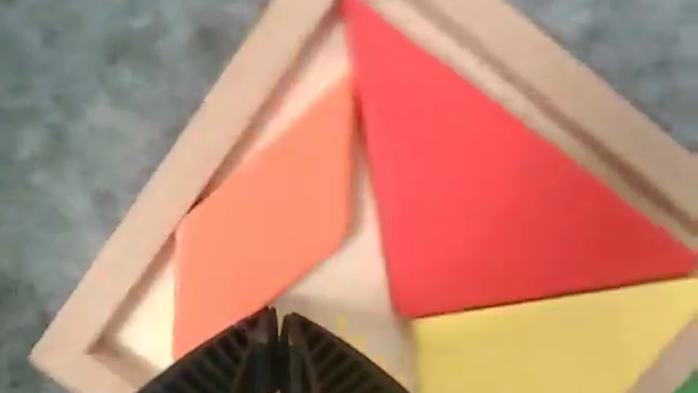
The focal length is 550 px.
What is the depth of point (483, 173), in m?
0.12
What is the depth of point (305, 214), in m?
0.12
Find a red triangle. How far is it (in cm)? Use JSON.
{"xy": [478, 201], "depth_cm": 11.9}
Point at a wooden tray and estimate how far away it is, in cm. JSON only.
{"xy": [200, 176], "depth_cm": 12.1}
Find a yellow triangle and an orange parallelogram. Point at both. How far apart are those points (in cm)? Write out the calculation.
Yellow triangle: at (527, 372), depth ≈ 12.4 cm
Orange parallelogram: at (265, 232), depth ≈ 12.4 cm
Difference in the image plane ≈ 6.6 cm
Depth difference = 12.4 − 12.4 = 0.0 cm
Distance = √(difference in the image plane² + depth difference²) = √(6.6² + 0.0²) = 6.6 cm
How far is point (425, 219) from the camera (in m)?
0.12
